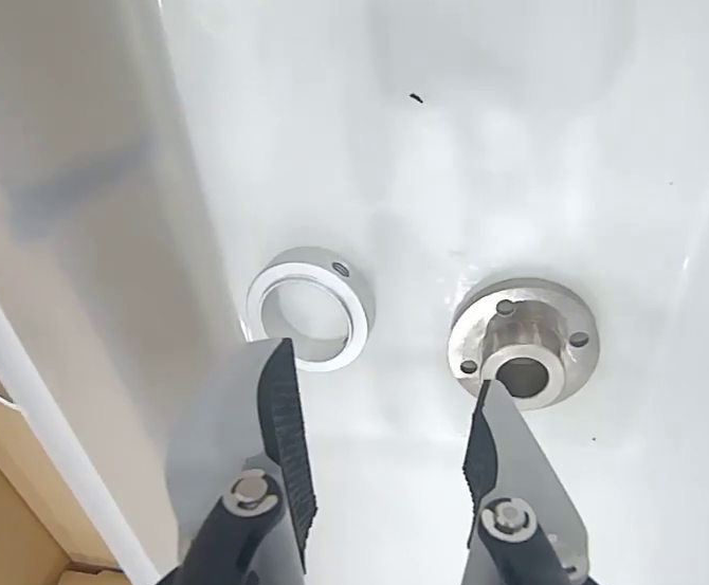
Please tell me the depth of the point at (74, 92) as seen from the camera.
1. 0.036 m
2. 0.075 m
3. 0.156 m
3

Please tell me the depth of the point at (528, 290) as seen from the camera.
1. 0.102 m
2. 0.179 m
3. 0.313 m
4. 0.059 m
2

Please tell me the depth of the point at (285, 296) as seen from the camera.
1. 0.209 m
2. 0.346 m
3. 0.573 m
1

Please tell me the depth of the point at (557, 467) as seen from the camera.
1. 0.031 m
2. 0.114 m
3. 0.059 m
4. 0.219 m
4

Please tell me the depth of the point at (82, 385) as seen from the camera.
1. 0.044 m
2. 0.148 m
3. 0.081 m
2

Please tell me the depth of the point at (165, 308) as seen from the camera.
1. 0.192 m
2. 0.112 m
1

